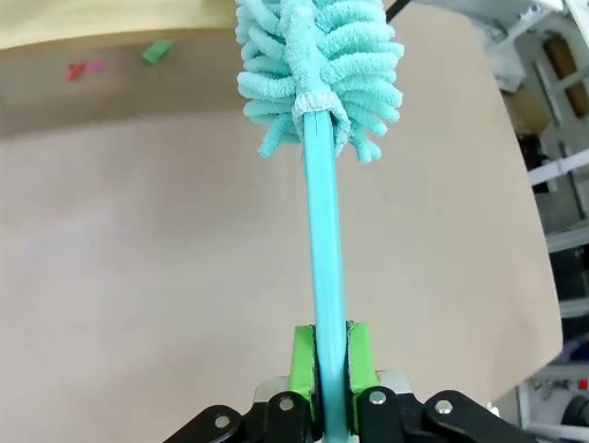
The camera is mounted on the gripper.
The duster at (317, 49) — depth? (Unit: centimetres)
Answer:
13.0 cm
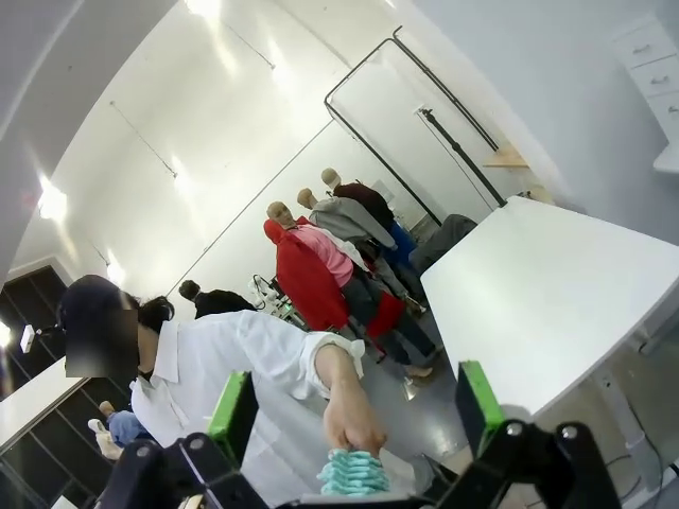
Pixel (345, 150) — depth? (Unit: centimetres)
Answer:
467.0 cm
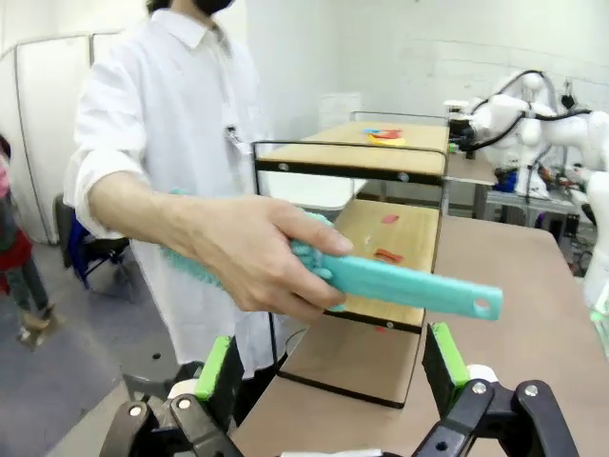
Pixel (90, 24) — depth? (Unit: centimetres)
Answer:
228.2 cm
